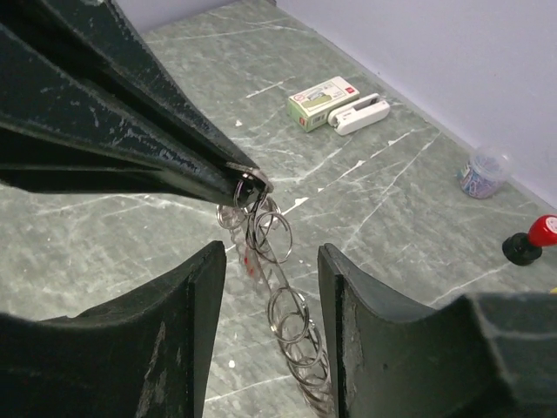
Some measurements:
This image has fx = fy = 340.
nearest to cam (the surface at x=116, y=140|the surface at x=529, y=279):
the surface at x=116, y=140
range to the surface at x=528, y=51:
0.448 metres
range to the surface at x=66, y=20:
0.071 metres
